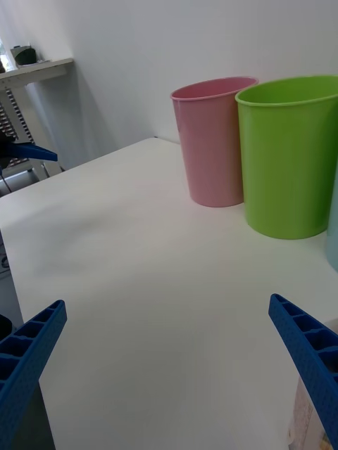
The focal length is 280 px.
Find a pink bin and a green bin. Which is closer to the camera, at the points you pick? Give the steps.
Pink bin: pixel (213, 140), depth ≈ 50.0 cm
Green bin: pixel (290, 155), depth ≈ 37.7 cm
Comparison: 37.7 < 50.0
Answer: green bin
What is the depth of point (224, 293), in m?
0.398
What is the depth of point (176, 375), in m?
0.315
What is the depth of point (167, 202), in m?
0.641
